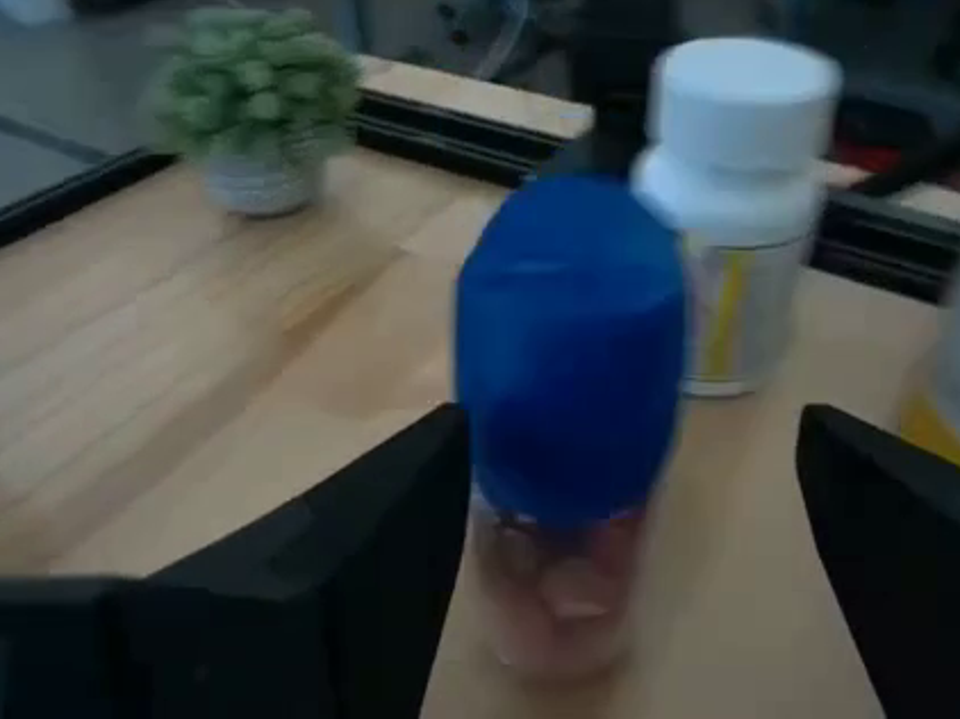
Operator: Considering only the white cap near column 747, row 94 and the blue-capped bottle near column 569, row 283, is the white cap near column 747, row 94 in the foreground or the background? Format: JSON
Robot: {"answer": "the background"}
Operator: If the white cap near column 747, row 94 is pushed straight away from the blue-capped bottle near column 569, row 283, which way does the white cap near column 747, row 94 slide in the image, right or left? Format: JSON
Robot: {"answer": "right"}
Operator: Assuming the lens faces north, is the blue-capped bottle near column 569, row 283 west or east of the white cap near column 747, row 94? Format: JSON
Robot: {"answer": "west"}
